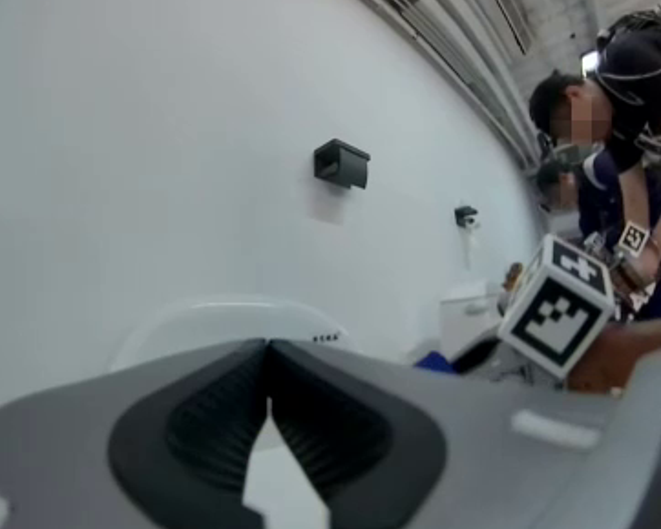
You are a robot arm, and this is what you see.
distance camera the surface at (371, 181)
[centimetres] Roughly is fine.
107cm from the camera.
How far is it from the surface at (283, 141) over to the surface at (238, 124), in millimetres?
Approximately 160mm.
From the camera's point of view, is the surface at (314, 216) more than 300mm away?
yes
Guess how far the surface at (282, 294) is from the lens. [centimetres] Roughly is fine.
Estimated at 73cm.
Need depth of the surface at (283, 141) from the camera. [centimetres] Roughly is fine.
Maybe 77cm.
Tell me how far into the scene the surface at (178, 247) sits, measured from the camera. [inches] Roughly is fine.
Maybe 21in.
